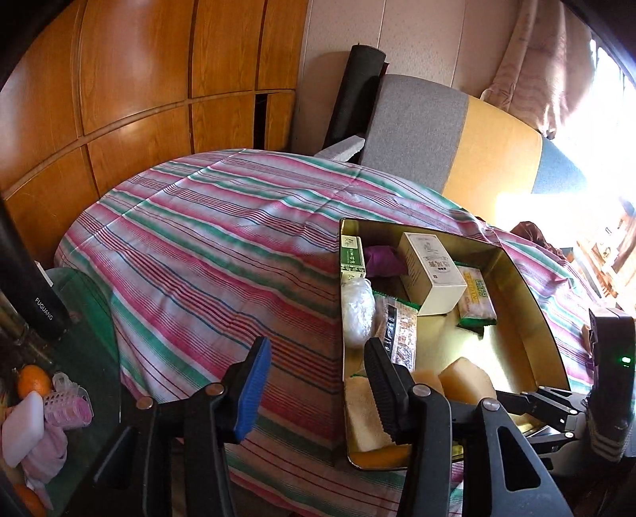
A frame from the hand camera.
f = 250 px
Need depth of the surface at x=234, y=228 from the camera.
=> ~34.7 cm
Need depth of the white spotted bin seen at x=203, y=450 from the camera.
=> Not visible
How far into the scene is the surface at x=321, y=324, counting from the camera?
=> ~24.9 cm
